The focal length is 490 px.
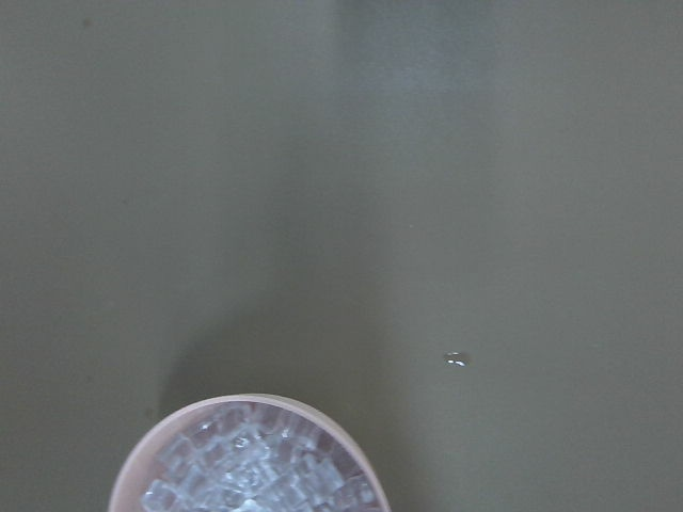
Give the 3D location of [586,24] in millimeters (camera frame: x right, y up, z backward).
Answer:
(200, 190, -404)

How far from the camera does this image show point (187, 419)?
14.34 inches

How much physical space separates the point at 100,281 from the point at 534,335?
0.382 meters

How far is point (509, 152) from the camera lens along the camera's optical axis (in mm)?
409

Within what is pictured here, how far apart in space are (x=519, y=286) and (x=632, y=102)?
17.4 centimetres

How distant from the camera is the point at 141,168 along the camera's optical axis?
0.449m

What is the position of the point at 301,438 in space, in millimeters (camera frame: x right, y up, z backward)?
(-30, -136, -364)

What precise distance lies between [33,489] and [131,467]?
0.599 ft

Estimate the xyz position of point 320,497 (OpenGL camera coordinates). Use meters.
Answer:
(-0.016, -0.179, -0.362)

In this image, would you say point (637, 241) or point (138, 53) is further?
point (138, 53)

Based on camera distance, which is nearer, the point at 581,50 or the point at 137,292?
the point at 581,50

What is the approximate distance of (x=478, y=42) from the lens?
0.415 metres

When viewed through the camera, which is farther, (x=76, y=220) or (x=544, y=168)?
(x=76, y=220)

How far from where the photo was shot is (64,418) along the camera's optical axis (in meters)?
0.450

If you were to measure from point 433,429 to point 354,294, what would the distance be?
0.129 metres

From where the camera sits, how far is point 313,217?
428 millimetres

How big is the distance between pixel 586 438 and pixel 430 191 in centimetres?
23.6

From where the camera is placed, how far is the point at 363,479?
1.197 ft

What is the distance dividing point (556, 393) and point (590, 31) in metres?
0.297

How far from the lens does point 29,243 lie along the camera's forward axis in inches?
18.13

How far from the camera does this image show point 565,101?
1.328 ft
